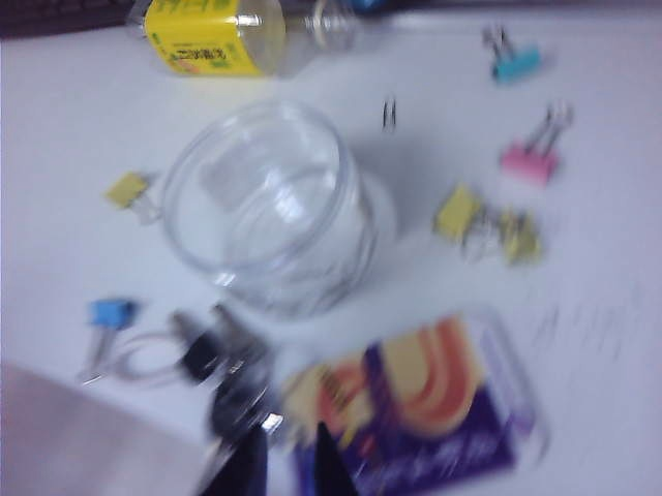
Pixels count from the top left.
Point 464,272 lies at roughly 246 mm from the camera.
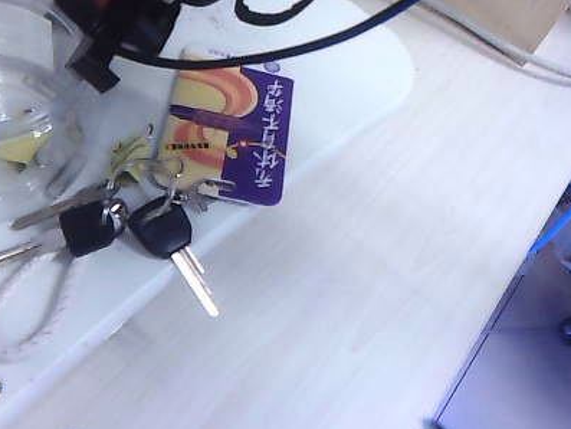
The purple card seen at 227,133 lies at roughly 368 mm from the camera.
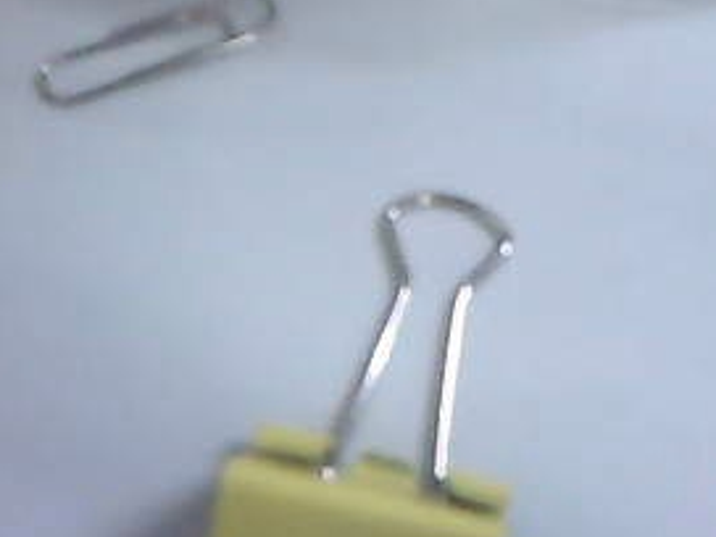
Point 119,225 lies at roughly 133 mm from the camera.
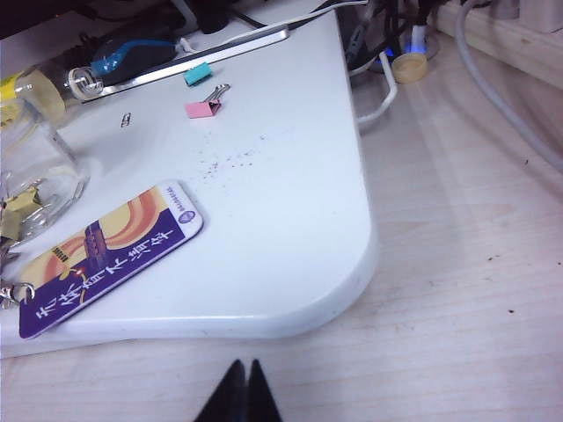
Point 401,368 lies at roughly 195 mm from the camera.
